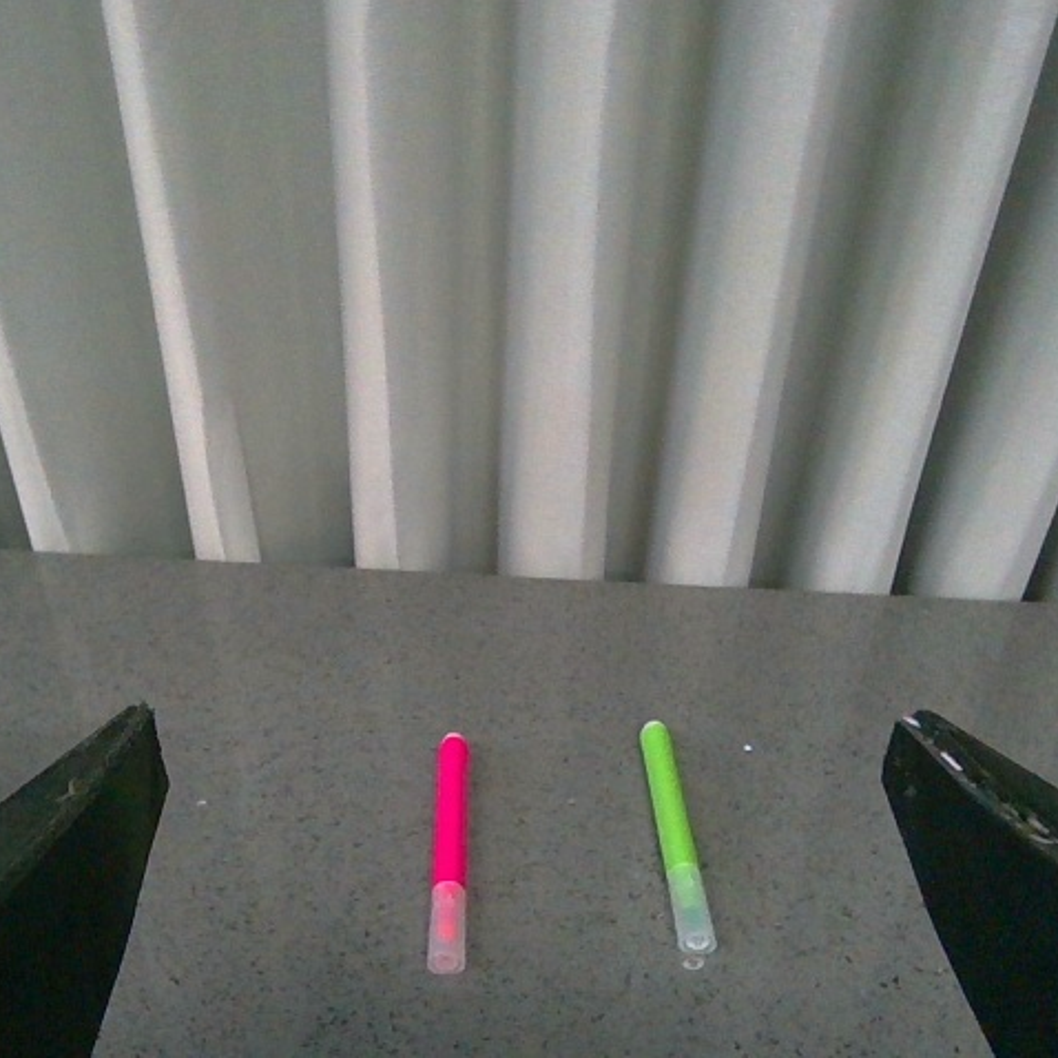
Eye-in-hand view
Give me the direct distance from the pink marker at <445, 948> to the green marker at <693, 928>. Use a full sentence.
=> The distance of the pink marker at <445, 948> from the green marker at <693, 928> is about 0.107m.
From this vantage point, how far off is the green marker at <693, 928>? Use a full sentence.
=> From where the picture was taken, the green marker at <693, 928> is about 0.376m away.
